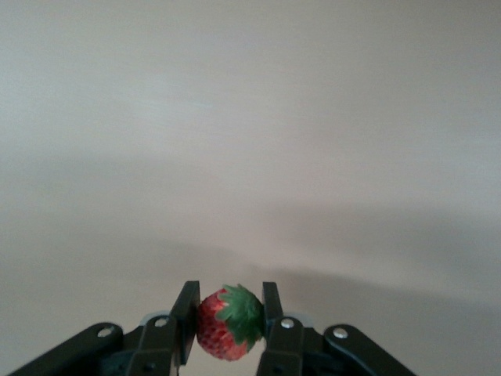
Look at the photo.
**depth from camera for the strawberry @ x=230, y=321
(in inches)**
It's roughly 5 inches from the lens.

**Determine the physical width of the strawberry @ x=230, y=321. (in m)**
That'd be about 0.03 metres.

